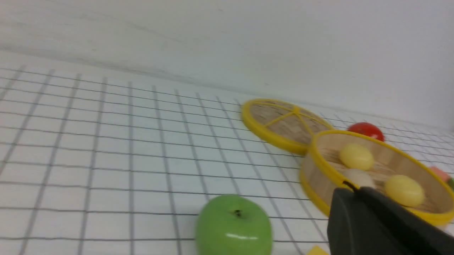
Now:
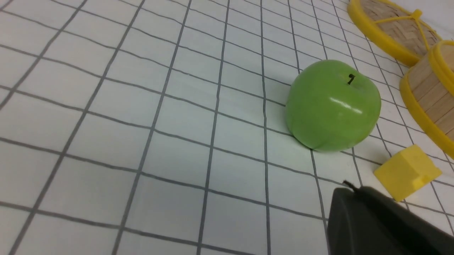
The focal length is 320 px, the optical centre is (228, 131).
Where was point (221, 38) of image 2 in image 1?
[128, 188]
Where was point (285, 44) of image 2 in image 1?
[190, 172]
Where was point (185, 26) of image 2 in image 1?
[91, 188]
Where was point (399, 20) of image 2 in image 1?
[284, 118]
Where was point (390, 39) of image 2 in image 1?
[281, 138]
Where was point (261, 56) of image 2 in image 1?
[169, 193]
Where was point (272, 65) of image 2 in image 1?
[181, 199]
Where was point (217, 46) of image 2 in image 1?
[125, 198]
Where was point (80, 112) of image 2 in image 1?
out of view
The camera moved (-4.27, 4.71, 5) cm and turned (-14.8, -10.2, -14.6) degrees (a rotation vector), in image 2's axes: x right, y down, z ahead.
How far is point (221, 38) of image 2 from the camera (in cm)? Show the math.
In image 1: (128, 188)
Lens distortion: small
With the camera's turn undone = (128, 188) rotated by (14.8, 10.2, 14.6) degrees = (188, 86)
Parallax in y = 86 - 38 = 48 px
Pixels from centre = 86 - 131 = -45 px
Depth = (focal length · move down - pixels from centre · move ahead) / parallax = (320 · 4.71 - (-45) · 5) / 48 = (1507.2 - (-225)) / 48 = 1732.2 / 48 = 36.1 cm
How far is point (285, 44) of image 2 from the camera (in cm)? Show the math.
In image 1: (190, 172)
Lens distortion: small
With the camera's turn undone = (190, 172) rotated by (14.8, 10.2, 14.6) degrees = (248, 86)
Parallax in y = 86 - 44 = 42 px
Pixels from centre = 86 - 131 = -45 px
Depth = (focal length · move down - pixels from centre · move ahead) / parallax = (320 · 4.71 - (-45) · 5) / 42 = (1507.2 - (-225)) / 42 = 1732.2 / 42 = 41.2 cm
